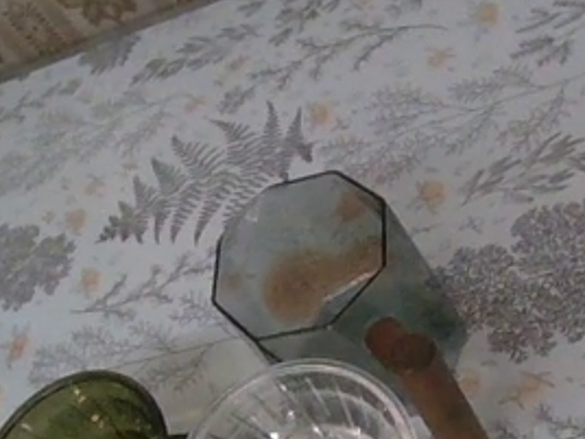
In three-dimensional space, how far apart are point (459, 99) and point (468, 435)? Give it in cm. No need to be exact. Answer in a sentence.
From point (459, 99) to point (468, 435) it is 22cm.

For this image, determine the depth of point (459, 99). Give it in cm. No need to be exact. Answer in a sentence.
The range from the camera to point (459, 99) is 50cm.

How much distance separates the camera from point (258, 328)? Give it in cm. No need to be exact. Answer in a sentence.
Point (258, 328) appears at a camera distance of 35cm.

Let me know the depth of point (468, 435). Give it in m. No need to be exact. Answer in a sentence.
Point (468, 435) is at a depth of 0.34m.

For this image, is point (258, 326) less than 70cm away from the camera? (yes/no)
Yes

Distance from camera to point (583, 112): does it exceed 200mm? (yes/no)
Yes

